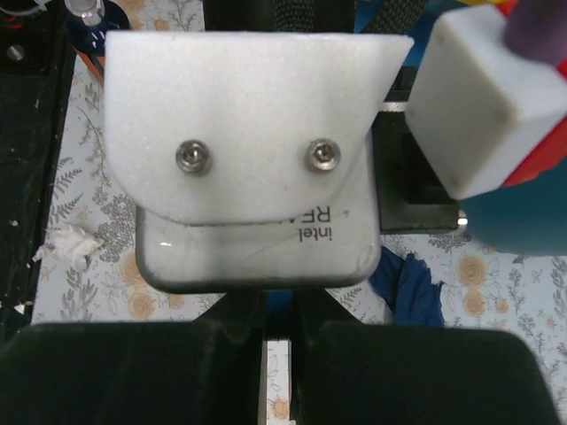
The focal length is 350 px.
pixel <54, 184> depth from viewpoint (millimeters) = 411
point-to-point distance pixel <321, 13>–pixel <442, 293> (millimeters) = 406
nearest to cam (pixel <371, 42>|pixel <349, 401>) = pixel <349, 401>
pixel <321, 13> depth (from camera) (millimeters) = 117
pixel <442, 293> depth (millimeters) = 436
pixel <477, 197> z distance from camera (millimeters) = 372
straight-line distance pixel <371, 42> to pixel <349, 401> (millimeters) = 53
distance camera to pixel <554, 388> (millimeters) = 430
